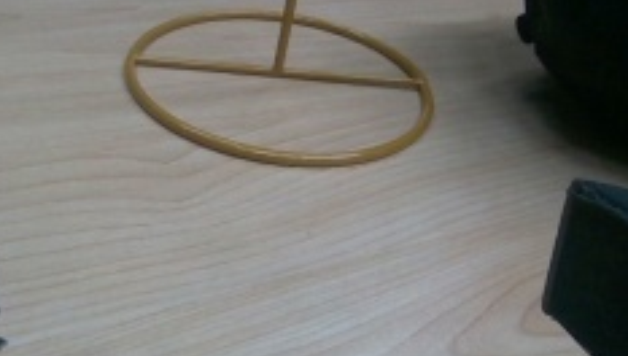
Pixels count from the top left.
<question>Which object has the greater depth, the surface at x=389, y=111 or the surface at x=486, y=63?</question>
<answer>surface at x=486, y=63</answer>
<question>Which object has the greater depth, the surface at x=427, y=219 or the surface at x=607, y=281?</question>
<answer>surface at x=427, y=219</answer>
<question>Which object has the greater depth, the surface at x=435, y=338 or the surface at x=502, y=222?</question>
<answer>surface at x=502, y=222</answer>
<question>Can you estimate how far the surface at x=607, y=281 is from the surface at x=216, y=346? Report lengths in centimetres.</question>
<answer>11.2</answer>
